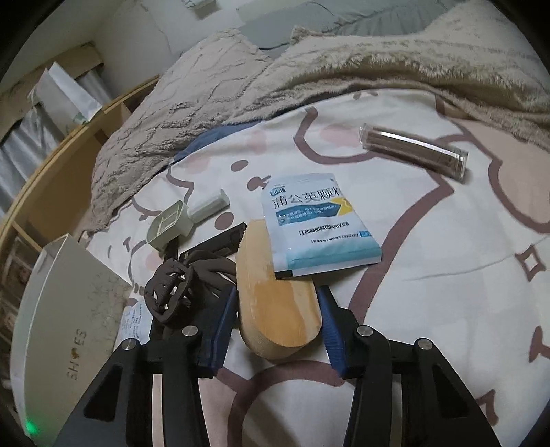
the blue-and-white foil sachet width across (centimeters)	6.1
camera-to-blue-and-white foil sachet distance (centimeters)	13.2
